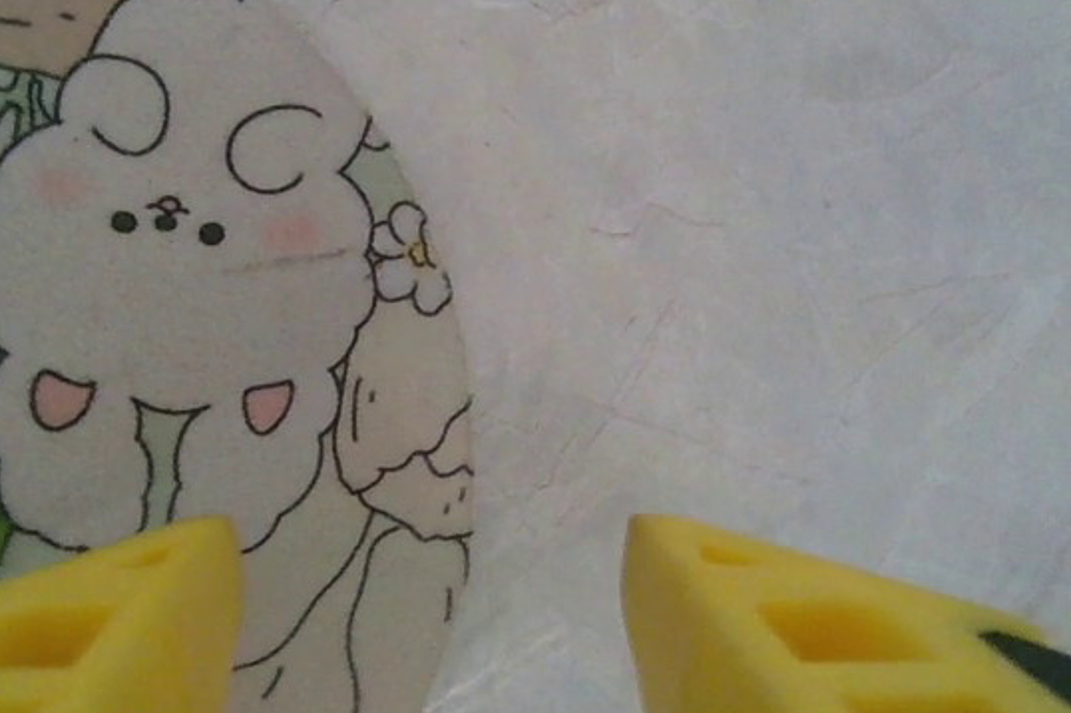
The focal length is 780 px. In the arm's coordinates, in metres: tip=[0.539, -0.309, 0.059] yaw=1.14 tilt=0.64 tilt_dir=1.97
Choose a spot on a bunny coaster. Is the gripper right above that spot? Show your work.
Bunny coaster: at (124, 279)
Where the gripper would land: (345, 495)
Gap right in the image ≈ -0.031 m
Gap up in the image ≈ 0.033 m
Image right, in the arm's axes = (cos(yaw), sin(yaw)) = (cos(1.14), sin(1.14)) = (0.418, 0.909)
Image up, in the arm's axes = (-sin(yaw), cos(yaw)) = (-0.909, 0.418)
Move = gap right × image right + gap up × image up = -0.031 × (0.418, 0.909) + 0.033 × (-0.909, 0.418) = (-0.043, -0.014) m
Goal = tip + move = (0.539, -0.309) + (-0.043, -0.014) = (0.496, -0.323) m
Length of the move = √((-0.043)² + (-0.014)²) = 0.045 m
Lined up (within 0.02 m)? 0.045 ≥ 0.02, so no
